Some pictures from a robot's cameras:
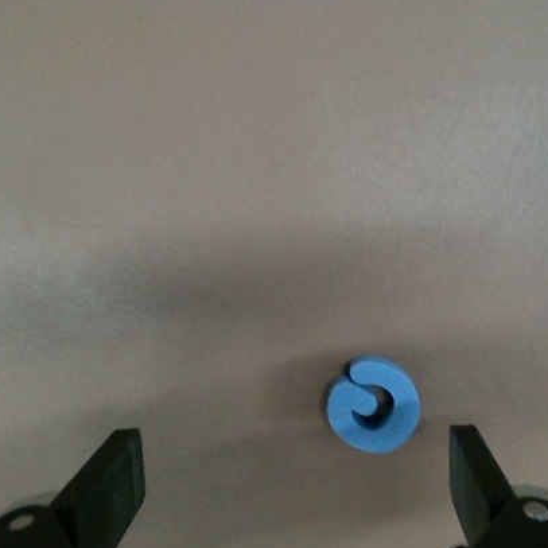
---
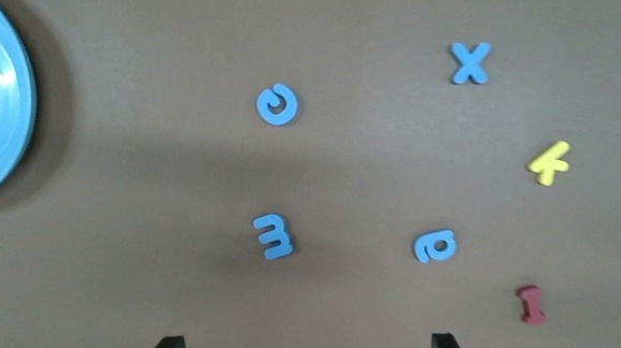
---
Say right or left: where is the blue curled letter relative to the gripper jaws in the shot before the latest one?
right

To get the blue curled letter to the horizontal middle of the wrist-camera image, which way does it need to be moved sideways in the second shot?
left

